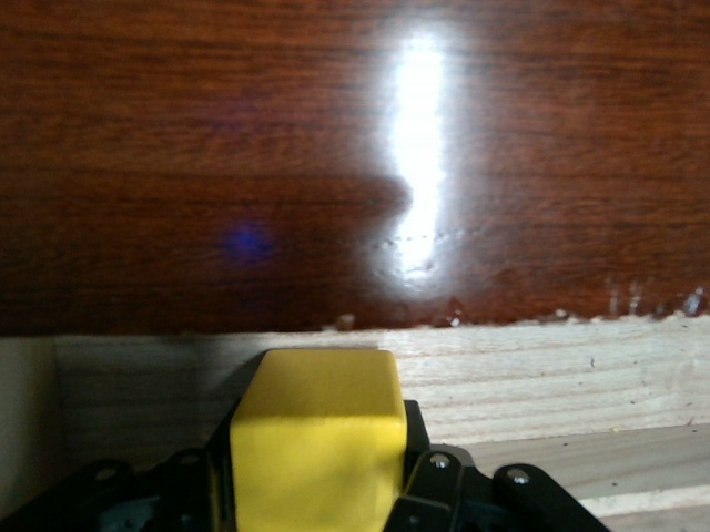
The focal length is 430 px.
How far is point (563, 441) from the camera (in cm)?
19.9
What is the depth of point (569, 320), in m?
0.091
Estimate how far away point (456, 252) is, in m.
0.084
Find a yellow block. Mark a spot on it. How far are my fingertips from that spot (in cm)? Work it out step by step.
Where the fingertips would meet: at (329, 423), depth ≈ 16.4 cm
Yellow block: at (318, 429), depth ≈ 11.8 cm
Forward = object depth - fingertip depth = 11.8 - 16.4 = -4.6 cm
Right of the fingertips ≈ 0.0 cm
Down from the fingertips ≈ -1.5 cm
Straight-line distance = √(forward² + right² + down²) = √((-4.6)² + 0.0² + (-1.5)²) = 4.8 cm
